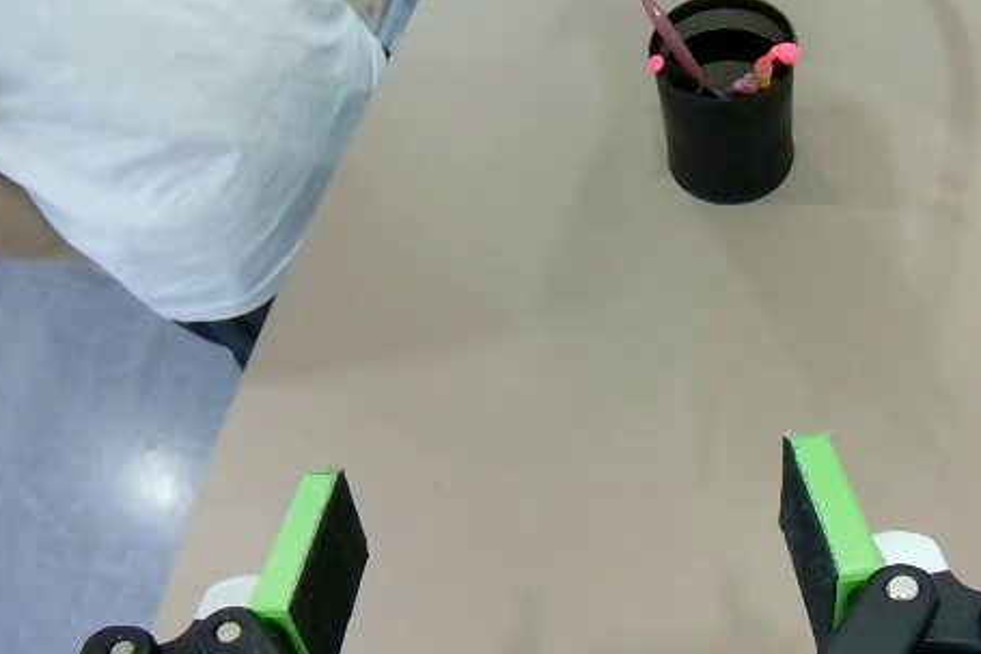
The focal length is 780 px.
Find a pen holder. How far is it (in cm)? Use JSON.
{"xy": [729, 143], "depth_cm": 43.0}
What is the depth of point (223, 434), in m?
0.480
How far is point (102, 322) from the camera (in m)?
1.827
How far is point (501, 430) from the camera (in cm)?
44.2
